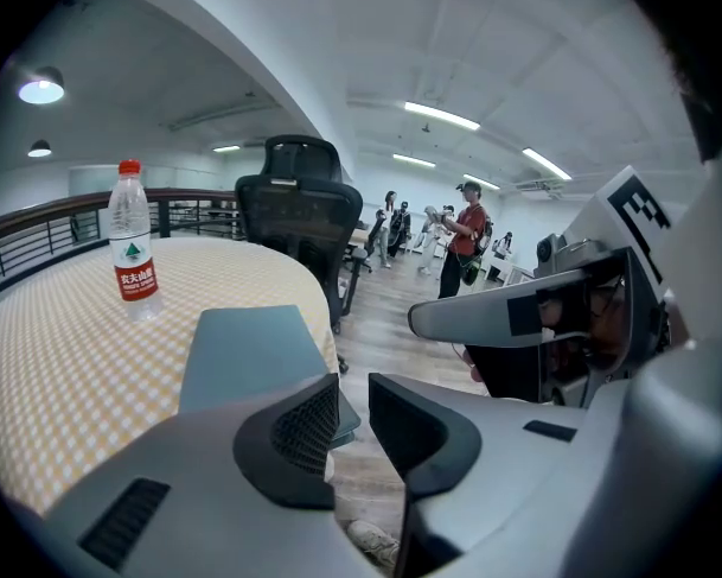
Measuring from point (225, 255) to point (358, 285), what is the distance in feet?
6.65

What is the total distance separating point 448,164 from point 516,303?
19.464ft

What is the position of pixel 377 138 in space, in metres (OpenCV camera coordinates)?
(0.470, -4.039, 3.930)

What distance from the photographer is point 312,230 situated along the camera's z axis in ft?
2.08

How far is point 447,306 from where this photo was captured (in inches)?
3.70

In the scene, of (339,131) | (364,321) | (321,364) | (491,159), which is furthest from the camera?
(491,159)

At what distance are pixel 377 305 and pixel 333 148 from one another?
1707 millimetres

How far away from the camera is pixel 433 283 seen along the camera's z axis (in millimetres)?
3366

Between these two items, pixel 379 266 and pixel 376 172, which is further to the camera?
pixel 376 172

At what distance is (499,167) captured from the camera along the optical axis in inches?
147.30

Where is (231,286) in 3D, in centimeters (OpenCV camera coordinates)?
(-26.1, -0.4, 31.4)

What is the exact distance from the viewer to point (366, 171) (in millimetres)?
4476

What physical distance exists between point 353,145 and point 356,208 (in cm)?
484.5

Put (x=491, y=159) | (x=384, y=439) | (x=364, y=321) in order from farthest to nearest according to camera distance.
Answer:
1. (x=491, y=159)
2. (x=364, y=321)
3. (x=384, y=439)

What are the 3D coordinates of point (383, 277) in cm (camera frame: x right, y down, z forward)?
(38.2, -20.0, 301.1)

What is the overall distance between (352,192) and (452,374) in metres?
1.42

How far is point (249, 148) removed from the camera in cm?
387.9

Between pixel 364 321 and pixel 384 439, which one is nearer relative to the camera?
pixel 384 439

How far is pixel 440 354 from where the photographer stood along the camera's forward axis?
1.46 metres

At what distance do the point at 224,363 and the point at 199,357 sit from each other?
3.1cm

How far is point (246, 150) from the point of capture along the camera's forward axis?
3.89 meters

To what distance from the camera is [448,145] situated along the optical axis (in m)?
3.56

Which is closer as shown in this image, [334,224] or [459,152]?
[334,224]
